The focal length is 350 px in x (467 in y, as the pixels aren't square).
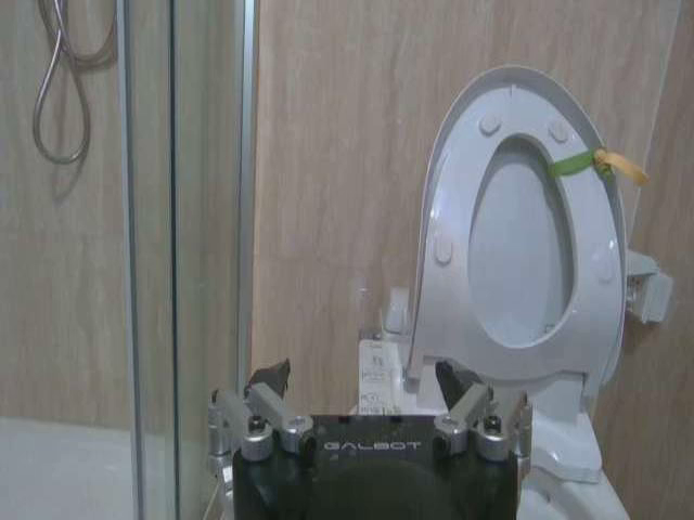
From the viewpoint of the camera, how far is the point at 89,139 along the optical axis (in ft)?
3.109

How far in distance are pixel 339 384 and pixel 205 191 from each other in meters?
0.565

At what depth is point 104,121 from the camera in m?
0.943

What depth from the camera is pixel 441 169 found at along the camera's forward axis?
675 mm

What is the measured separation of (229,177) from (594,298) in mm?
821

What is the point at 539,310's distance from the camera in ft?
2.387

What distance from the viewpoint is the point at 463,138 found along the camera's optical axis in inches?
26.82

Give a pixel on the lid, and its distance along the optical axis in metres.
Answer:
(521, 250), 0.721 metres

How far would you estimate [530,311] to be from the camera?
2.392 feet

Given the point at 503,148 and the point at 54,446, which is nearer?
the point at 503,148

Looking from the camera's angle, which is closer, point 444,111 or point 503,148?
point 503,148

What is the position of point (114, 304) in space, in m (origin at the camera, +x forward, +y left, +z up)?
(1.015, 0.676, -0.082)

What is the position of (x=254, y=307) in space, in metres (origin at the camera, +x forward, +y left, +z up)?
(1.031, 0.278, -0.088)

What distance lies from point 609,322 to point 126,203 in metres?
0.850

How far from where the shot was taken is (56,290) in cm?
100.4

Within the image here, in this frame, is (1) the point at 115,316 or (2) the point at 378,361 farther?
(1) the point at 115,316

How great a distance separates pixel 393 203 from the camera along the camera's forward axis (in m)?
0.992

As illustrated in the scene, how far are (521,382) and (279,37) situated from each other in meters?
0.844
